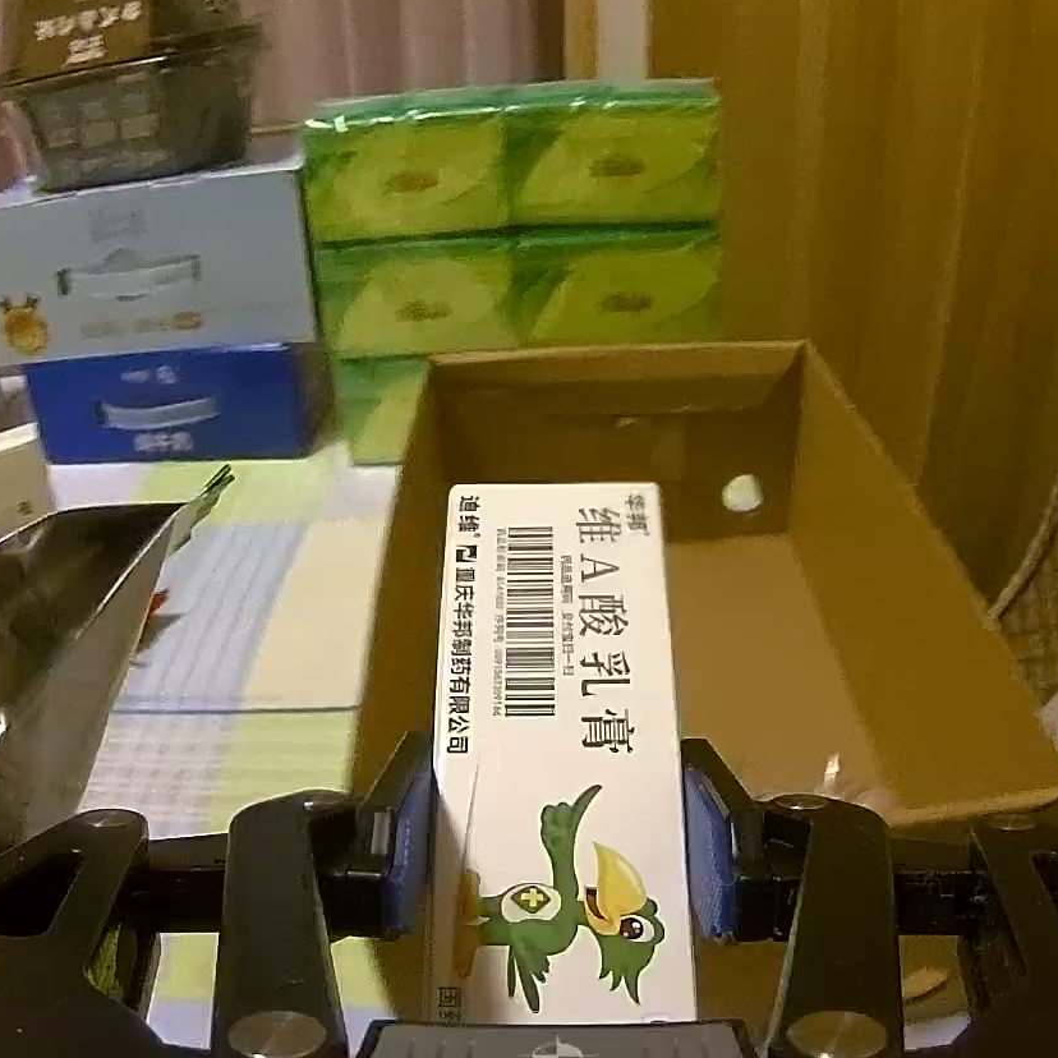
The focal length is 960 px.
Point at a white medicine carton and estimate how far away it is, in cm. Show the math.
Location: (560, 671)
Edge pixels: (432, 761), (680, 746)
Apparent size = sqrt((680 - 432)**2 + (761 - 746)**2) = 248 px
Real size ~ 3.6 cm
Depth = focal length * real size / apparent size = 960 * 3.6 / 248 = 13.9 cm
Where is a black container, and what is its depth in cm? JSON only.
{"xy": [130, 77], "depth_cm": 54.5}
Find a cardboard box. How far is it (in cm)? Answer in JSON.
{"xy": [918, 620], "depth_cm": 38.0}
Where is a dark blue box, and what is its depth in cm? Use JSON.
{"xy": [170, 403], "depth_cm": 67.9}
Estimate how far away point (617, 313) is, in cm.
62.1
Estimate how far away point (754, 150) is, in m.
0.79
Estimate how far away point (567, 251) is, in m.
0.60
